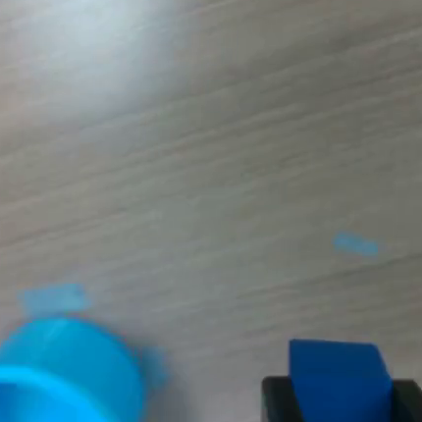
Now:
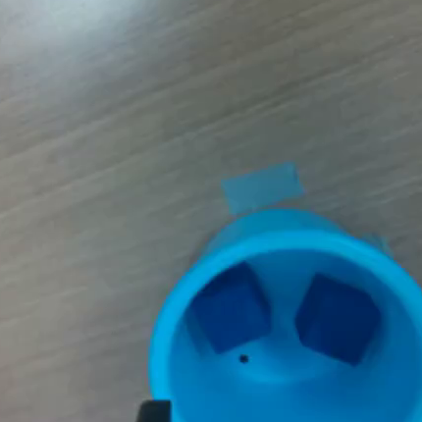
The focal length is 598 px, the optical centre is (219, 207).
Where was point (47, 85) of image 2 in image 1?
out of view
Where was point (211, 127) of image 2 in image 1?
[6, 252]
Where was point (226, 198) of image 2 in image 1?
[19, 311]
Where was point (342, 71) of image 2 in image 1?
[114, 217]
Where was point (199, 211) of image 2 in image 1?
out of view
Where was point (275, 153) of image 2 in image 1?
[60, 278]
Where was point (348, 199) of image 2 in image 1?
[122, 320]
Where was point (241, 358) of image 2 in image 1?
out of view
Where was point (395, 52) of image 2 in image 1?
[158, 207]
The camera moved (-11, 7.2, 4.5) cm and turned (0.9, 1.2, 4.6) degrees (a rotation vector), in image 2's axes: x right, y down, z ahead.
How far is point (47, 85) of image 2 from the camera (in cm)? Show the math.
In image 1: out of view, so can't triangulate
Estimated depth ≈ 25.8 cm
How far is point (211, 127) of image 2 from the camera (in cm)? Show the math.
In image 1: (6, 252)
Lens distortion: small
Corrected for the turn = (6, 252) rotated by (-0.9, -1.2, -4.6) degrees = (-4, 279)
Parallax in x = -4 - 211 = -215 px
Pixels from centre = -4 - 219 = -223 px
Depth = (focal length × move right - pixels from centre × move ahead) / parallax = (598 × (-11) - (-223) × 4.5) / (-215) = (-6578 - (-1003.5)) / (-215) = -5574.5 / (-215) = 25.9 cm
